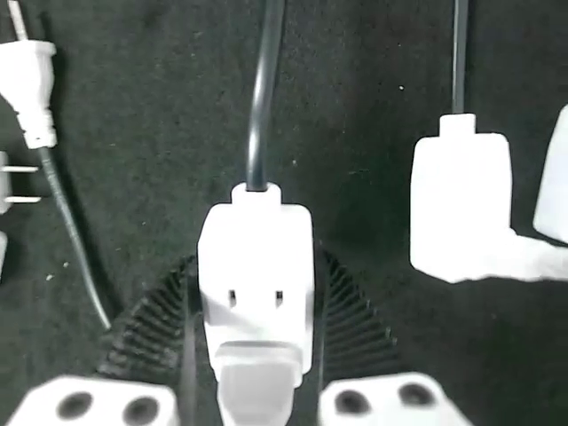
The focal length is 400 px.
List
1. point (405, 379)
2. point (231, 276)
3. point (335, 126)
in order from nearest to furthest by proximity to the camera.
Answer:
point (405, 379), point (231, 276), point (335, 126)

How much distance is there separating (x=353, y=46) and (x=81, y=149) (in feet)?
0.371

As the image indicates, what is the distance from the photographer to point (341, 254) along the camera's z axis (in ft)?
0.541

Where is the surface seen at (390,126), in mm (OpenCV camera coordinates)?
(42, -30, 151)

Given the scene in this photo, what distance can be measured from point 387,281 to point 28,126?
154 millimetres

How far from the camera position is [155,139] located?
0.159 metres

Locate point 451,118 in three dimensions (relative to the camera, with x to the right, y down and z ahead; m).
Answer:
(0.059, -0.030, 0.137)

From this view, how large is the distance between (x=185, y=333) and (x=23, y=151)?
4.71 inches

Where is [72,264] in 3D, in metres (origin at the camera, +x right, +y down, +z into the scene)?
(-0.090, 0.025, 0.176)

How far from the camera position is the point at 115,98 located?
0.514ft

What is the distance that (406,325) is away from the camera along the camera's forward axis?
0.171m

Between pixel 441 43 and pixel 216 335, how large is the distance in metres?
0.123

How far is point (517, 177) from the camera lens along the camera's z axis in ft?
0.501

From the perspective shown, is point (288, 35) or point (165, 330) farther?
point (288, 35)

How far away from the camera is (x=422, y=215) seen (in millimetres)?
142

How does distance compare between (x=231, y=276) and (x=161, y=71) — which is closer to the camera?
(x=231, y=276)

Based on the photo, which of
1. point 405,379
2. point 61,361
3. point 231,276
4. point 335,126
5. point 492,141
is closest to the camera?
point 405,379

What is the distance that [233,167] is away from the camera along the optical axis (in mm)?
160

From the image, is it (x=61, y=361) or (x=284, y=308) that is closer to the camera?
(x=284, y=308)

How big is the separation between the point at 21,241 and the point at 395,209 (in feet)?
0.520

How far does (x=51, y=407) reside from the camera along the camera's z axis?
7.2 centimetres

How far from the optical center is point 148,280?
17.5 cm

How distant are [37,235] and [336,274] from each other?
133 millimetres
